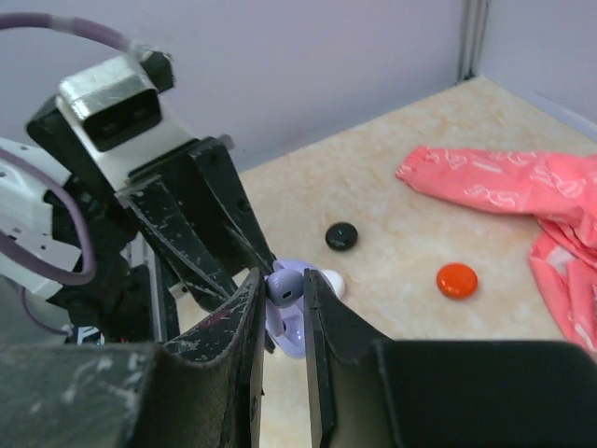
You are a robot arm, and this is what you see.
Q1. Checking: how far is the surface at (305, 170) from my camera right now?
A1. 26.9 in

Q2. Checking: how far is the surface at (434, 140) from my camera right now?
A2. 25.9 in

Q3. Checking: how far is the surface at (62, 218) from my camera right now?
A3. 12.5 in

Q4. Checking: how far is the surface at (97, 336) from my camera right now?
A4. 21.4 in

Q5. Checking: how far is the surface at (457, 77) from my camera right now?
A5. 32.3 in

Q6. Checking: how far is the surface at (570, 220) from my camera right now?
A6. 17.6 in

